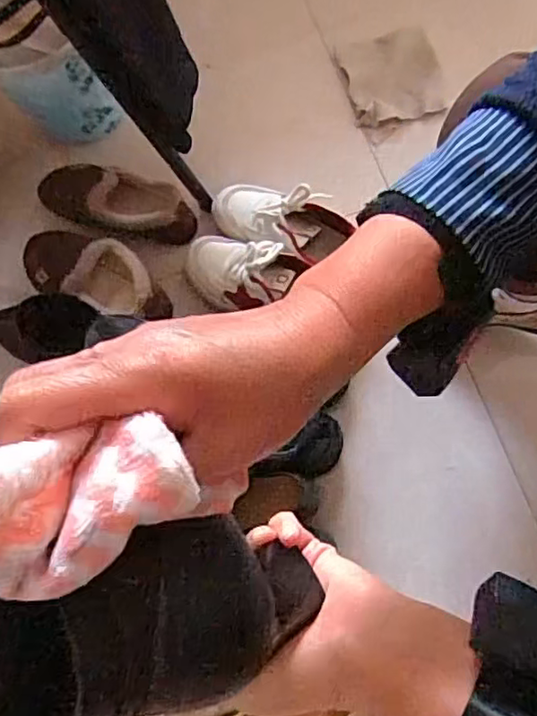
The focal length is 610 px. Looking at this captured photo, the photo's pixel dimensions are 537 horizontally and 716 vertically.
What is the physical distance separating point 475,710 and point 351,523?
50.2 cm

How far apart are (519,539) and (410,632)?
53.3cm

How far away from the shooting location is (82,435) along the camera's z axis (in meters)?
0.233

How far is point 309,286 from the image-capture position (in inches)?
10.94

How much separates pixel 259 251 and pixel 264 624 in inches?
22.18

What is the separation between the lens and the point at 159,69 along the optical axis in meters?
0.731

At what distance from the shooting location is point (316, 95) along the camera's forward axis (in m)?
0.990

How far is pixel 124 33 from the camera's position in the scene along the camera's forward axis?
26.85 inches

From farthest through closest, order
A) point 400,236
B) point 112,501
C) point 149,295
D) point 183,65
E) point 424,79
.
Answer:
point 424,79, point 149,295, point 183,65, point 400,236, point 112,501

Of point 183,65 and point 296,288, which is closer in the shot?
point 296,288

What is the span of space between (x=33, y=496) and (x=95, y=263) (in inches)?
28.27

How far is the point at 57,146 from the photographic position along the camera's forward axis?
100.6 cm

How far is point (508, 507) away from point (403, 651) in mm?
536

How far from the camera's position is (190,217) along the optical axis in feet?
2.989

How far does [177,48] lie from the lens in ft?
2.393

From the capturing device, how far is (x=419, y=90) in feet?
3.177

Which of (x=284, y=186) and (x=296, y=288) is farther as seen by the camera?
(x=284, y=186)

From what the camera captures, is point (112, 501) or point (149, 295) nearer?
point (112, 501)

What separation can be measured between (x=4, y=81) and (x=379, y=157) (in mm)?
544

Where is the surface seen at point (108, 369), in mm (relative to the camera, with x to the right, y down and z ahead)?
(-56, 3, 233)

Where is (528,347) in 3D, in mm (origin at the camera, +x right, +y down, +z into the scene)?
(399, -18, 886)

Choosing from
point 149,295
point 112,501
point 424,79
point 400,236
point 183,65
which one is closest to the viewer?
point 112,501

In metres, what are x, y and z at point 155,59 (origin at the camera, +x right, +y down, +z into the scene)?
(-0.127, -0.350, 0.723)
